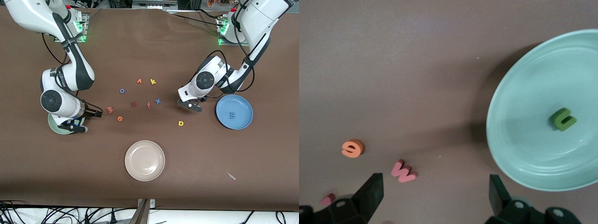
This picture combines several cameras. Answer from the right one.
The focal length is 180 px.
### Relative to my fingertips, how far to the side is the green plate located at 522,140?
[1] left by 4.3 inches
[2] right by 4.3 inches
2

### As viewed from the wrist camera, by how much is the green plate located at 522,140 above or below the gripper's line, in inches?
up by 0.5 inches

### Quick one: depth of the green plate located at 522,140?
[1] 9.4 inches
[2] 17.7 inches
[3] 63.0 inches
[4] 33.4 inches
1

